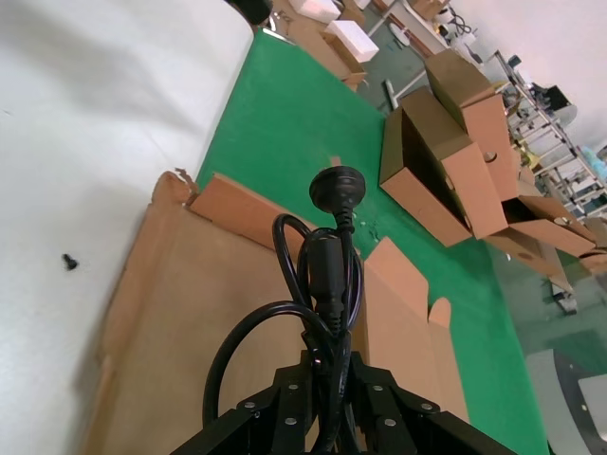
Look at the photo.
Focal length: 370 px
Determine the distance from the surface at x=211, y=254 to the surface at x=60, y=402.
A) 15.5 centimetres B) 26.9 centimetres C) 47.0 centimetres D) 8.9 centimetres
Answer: A
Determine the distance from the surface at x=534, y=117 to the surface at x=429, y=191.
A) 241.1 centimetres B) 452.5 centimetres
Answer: B
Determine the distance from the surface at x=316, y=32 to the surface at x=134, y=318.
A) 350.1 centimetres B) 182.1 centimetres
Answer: B
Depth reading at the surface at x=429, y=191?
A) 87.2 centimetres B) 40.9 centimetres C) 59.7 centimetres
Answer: C
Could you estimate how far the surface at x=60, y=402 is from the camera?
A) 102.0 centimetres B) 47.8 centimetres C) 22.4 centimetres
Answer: C
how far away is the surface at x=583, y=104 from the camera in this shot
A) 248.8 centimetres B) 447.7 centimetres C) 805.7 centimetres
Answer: B
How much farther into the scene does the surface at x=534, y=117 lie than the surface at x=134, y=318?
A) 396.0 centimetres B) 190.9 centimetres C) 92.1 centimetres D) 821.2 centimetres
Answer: A
